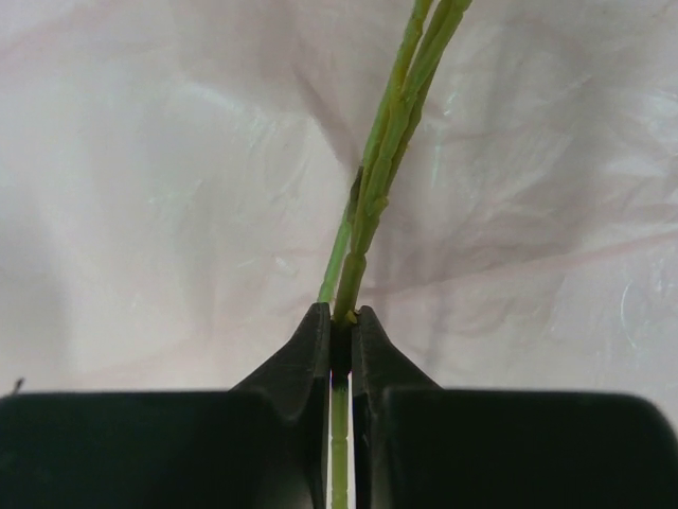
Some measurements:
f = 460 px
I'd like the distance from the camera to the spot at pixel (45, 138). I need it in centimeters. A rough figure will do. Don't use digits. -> Eighteen centimetres
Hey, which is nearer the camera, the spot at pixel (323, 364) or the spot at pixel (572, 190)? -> The spot at pixel (323, 364)
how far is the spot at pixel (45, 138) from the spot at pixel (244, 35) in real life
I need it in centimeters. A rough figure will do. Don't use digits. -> Nine centimetres
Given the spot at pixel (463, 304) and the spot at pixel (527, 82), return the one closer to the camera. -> The spot at pixel (527, 82)
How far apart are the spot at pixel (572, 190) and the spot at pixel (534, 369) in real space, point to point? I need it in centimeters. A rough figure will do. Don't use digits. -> Seven centimetres
